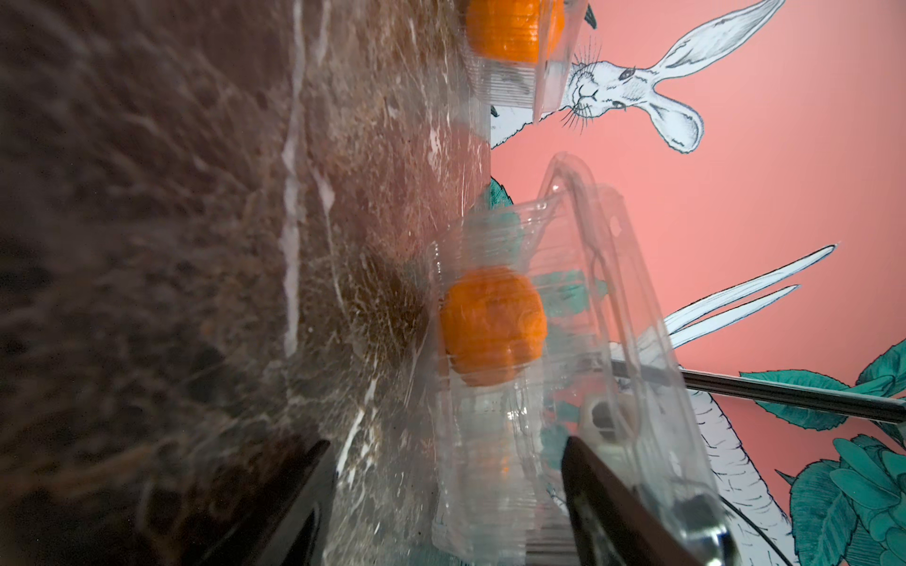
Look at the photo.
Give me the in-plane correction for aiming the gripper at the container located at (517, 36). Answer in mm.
I'd say 48 millimeters to the right and 124 millimeters up.
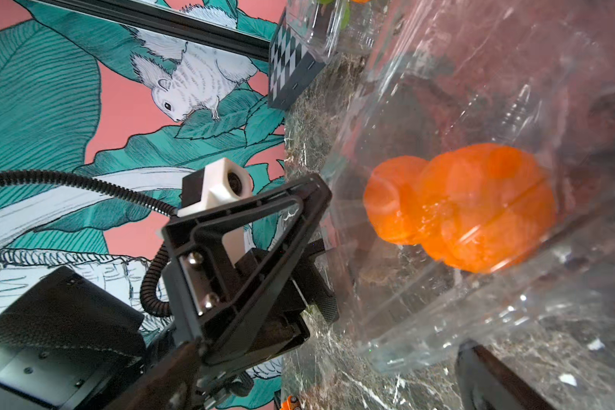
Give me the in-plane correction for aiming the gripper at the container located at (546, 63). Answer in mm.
I'd say 109 millimeters to the right and 90 millimeters up.
